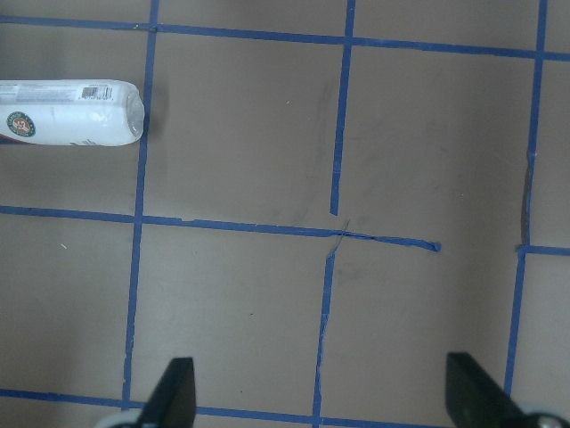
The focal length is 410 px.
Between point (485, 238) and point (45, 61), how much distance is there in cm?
59.1

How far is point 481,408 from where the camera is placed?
4.66 inches

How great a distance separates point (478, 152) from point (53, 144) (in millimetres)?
529

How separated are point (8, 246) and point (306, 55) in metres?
0.446

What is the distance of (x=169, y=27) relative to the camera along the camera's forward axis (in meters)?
0.511

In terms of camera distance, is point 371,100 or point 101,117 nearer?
point 101,117

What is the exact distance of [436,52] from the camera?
50.6cm

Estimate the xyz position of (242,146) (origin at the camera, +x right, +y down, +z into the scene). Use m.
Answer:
(-0.054, -0.085, 0.514)

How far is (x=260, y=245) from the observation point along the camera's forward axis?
51.8cm

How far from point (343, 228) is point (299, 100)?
6.61 inches

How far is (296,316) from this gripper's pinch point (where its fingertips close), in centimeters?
36.6

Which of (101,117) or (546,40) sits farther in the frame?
(546,40)

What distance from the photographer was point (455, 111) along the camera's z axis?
1.668 ft

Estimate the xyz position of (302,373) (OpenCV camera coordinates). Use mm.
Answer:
(21, 199, 522)

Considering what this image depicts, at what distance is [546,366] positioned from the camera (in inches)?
20.34

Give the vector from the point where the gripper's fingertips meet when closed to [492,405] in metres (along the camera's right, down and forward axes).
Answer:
(0.044, -0.006, -0.048)

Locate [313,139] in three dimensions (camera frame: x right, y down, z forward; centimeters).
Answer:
(3.5, -9.4, 51.3)

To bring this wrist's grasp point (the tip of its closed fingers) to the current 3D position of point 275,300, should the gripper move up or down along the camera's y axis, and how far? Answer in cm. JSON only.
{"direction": "down", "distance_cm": 5.0}

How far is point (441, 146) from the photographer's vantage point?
51.0cm

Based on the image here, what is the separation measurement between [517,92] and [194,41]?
403 mm

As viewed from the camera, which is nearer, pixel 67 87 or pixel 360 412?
pixel 67 87

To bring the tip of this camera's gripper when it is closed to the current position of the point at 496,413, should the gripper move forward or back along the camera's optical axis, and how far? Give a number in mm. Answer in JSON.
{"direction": "back", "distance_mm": 50}

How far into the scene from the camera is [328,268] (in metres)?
0.517

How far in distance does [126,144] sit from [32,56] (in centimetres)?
16.2

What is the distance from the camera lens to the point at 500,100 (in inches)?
19.96
